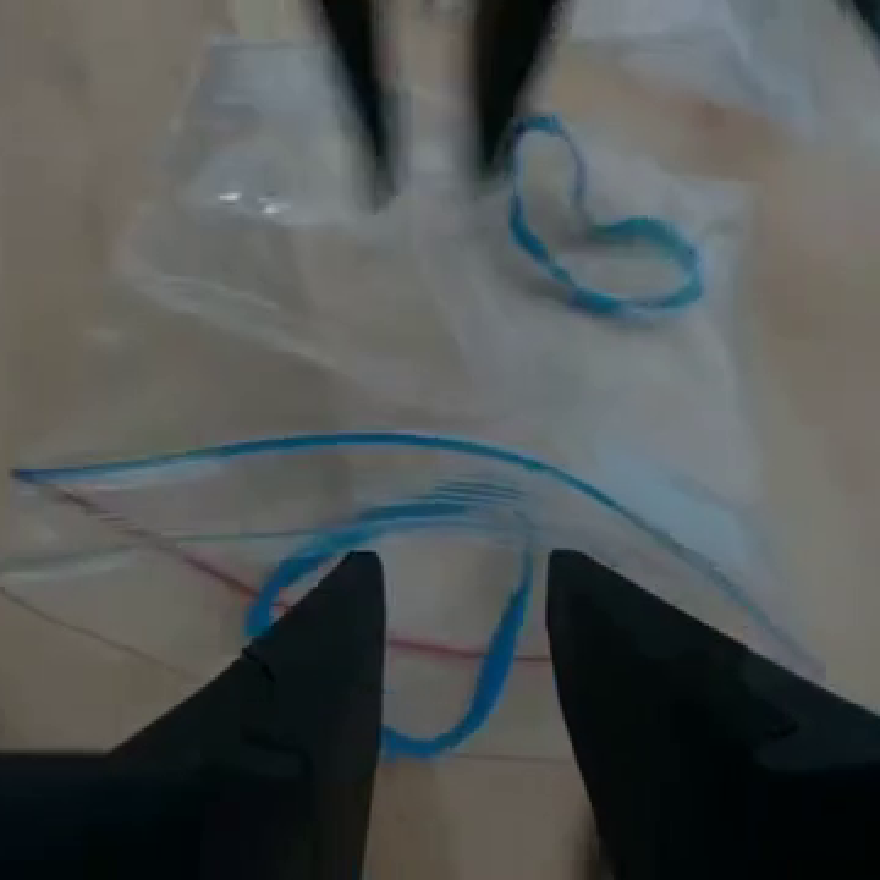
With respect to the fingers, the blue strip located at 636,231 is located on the right.
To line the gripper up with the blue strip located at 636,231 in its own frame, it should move 6 centimetres right and 4 centimetres up.
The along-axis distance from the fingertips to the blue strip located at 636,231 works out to 14 centimetres.
